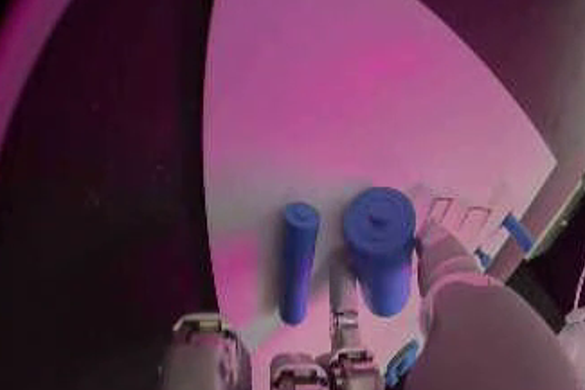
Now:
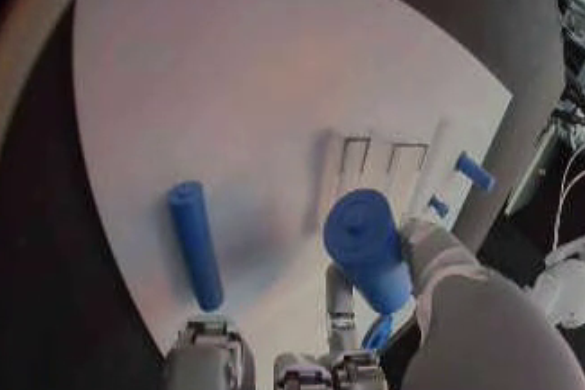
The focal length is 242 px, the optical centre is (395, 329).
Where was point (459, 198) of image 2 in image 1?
[496, 247]
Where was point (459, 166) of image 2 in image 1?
[505, 222]
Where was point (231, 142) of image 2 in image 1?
[343, 177]
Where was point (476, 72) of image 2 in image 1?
[535, 143]
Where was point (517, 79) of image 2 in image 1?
[563, 147]
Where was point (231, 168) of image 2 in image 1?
[337, 200]
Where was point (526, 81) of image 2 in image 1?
[570, 149]
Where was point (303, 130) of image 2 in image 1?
[401, 179]
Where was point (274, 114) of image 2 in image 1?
[384, 160]
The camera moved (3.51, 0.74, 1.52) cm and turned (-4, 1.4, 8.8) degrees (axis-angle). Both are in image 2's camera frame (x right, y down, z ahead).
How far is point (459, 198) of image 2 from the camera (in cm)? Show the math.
Match in image 1: (496, 247)
Lens distortion: too large to triangulate
Estimated depth ~ 32.3 cm
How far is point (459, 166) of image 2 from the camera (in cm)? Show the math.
Match in image 1: (505, 222)
Lens distortion: too large to triangulate
Estimated depth ~ 23.3 cm
